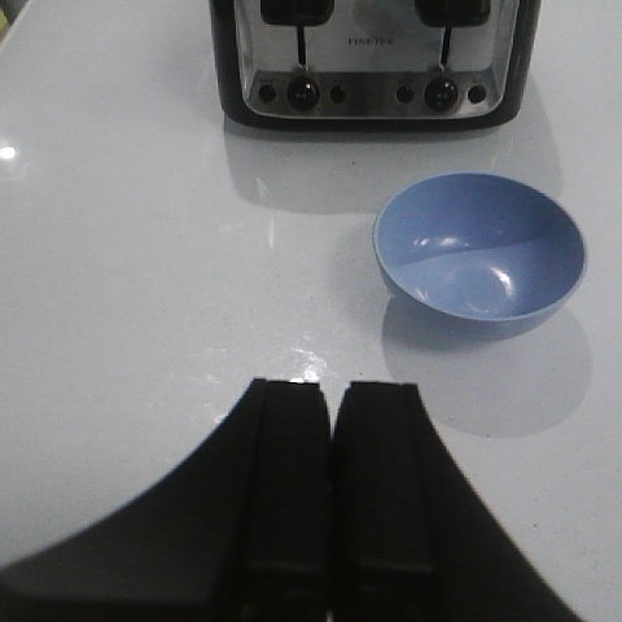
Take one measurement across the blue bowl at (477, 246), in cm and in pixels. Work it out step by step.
Actual span ~ 13.3 cm
Edges: (386, 205), (571, 293)
Span in pixels = sqrt((571 - 386)**2 + (293 - 205)**2) = 205 px
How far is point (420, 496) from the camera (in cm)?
8.3
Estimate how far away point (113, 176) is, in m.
0.54
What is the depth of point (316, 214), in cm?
50.8
